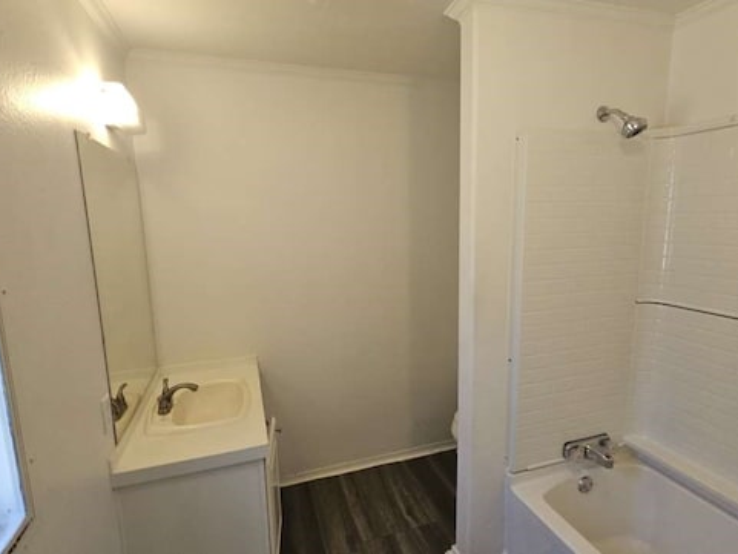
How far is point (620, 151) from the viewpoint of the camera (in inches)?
65.5

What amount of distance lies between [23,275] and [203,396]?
4.14 feet

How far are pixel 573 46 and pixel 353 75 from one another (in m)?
1.15

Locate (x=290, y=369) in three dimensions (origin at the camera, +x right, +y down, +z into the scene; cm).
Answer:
(-47, 56, 237)

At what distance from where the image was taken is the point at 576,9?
5.08 ft

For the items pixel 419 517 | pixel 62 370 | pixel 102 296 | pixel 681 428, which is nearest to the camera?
pixel 62 370

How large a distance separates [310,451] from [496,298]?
160 cm

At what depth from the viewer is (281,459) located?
245cm

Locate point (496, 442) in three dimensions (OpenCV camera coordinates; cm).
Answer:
(56, 72, 172)

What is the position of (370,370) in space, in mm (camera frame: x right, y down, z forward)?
(11, 604, 2533)

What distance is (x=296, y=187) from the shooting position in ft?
7.39

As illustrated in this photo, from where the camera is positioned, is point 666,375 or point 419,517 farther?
point 419,517

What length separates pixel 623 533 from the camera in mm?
1798

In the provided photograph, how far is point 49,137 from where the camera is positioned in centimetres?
107

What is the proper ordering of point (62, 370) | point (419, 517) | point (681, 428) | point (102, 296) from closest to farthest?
point (62, 370) → point (102, 296) → point (681, 428) → point (419, 517)

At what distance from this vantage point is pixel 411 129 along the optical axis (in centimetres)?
241

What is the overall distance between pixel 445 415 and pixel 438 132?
1.90 m

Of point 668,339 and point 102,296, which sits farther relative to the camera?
point 668,339

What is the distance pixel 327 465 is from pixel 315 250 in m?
1.39

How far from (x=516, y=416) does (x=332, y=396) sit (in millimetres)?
1184

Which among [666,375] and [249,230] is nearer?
[666,375]

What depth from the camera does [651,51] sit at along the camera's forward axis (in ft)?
5.49

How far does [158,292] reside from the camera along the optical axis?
2.11 metres
